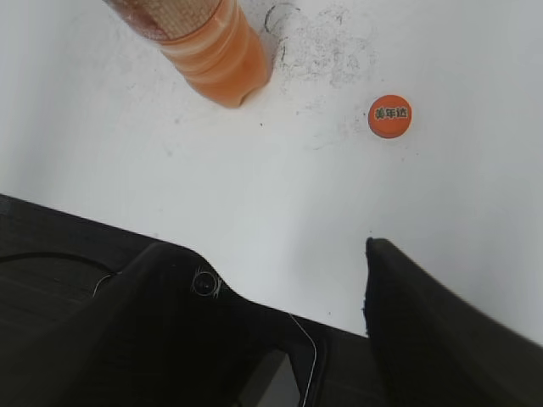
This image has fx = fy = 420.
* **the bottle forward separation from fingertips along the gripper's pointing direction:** 5.3 inches.
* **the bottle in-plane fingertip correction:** 1.2 inches left / 2.2 inches up.
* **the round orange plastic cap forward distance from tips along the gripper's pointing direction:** 7.1 inches.
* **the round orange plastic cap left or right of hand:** Right.
